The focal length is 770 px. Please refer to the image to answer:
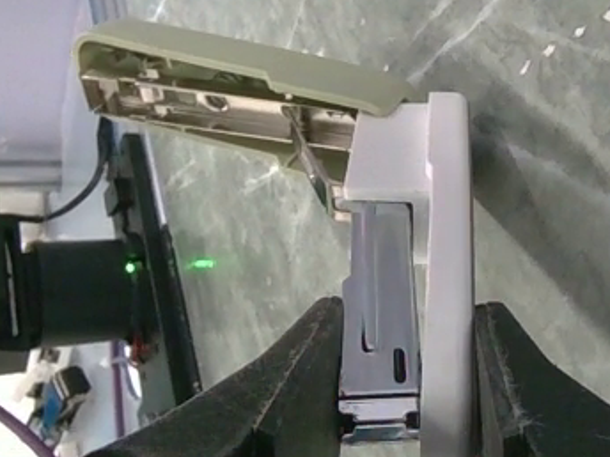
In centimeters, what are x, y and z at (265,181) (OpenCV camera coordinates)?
(-1.6, -2.0, 33.9)

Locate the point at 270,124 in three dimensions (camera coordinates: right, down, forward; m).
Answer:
(-0.008, -0.028, 0.209)

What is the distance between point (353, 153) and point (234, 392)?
9.1 centimetres

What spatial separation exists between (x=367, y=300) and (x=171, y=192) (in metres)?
0.342

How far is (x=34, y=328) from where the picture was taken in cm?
45.7

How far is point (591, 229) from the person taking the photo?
0.535 ft

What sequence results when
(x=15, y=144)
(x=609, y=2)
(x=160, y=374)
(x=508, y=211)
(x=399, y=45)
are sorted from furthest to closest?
(x=15, y=144), (x=160, y=374), (x=399, y=45), (x=508, y=211), (x=609, y=2)

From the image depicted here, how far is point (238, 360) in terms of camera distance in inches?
14.79

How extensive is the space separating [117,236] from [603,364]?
1.369 feet

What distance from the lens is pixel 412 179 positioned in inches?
6.60

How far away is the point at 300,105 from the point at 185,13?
0.262 meters

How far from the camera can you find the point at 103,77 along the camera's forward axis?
8.45 inches

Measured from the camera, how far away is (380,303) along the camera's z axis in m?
0.145

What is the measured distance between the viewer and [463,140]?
17.1 cm

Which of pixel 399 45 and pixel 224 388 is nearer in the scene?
pixel 224 388

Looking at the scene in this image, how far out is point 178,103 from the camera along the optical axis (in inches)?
8.47

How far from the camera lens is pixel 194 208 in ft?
1.414

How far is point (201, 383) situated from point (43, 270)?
0.111m

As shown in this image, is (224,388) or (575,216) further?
(575,216)

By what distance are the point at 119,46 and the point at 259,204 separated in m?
0.144

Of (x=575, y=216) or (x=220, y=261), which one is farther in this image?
(x=220, y=261)

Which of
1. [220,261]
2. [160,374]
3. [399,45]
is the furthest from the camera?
[160,374]

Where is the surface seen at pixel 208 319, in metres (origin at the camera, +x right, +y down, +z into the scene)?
(-0.048, 0.047, 0.416)
